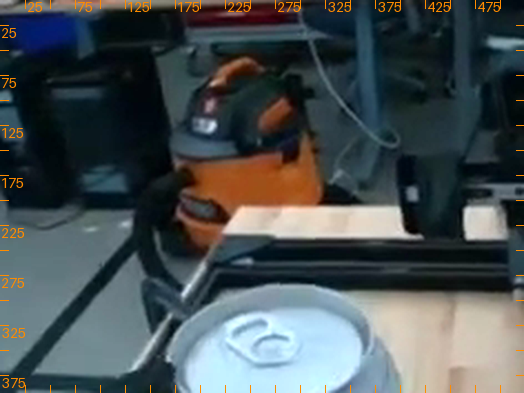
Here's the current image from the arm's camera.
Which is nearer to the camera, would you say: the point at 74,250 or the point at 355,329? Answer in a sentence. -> Of the point at 74,250 and the point at 355,329, the one in front from the camera's view is the point at 355,329.
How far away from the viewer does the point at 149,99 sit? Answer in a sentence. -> From where the picture was taken, the point at 149,99 is about 10.2 ft away.
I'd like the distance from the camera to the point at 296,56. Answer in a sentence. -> Looking through the camera, the point at 296,56 is about 12.2 ft away.
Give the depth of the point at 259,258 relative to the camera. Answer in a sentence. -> Seen from the camera, the point at 259,258 lies at a depth of 2.6 ft.
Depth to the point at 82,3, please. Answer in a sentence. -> The point at 82,3 appears at a camera distance of 9.9 ft.
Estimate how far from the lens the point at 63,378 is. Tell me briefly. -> The point at 63,378 is at a depth of 6.9 ft.
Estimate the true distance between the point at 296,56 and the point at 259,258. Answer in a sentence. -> Measured in 3D, the distance from the point at 296,56 to the point at 259,258 is 10.0 ft.
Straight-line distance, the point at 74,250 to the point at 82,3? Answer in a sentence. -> The real-world distance between the point at 74,250 and the point at 82,3 is approximately 3.1 ft.
